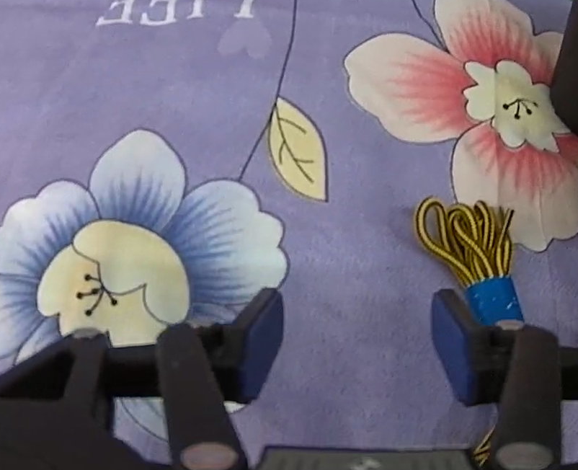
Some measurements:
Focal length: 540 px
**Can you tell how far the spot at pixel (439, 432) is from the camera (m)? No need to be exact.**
About 0.18 meters.

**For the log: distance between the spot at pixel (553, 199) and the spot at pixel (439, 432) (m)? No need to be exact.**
About 0.12 meters.

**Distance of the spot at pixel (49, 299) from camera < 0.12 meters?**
No.

